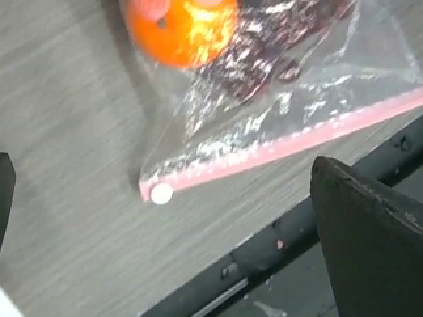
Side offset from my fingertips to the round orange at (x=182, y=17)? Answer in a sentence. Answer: The left/right displacement of the round orange at (x=182, y=17) relative to the tool tip is 1.2 centimeters right.
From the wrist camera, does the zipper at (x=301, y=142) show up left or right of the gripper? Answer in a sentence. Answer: To line up with the zipper at (x=301, y=142), the gripper must shift right.
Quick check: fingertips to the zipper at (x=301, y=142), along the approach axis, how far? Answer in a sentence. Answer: Measured along the approach axis, the fingertips are short of the zipper at (x=301, y=142) by 15.1 centimeters.
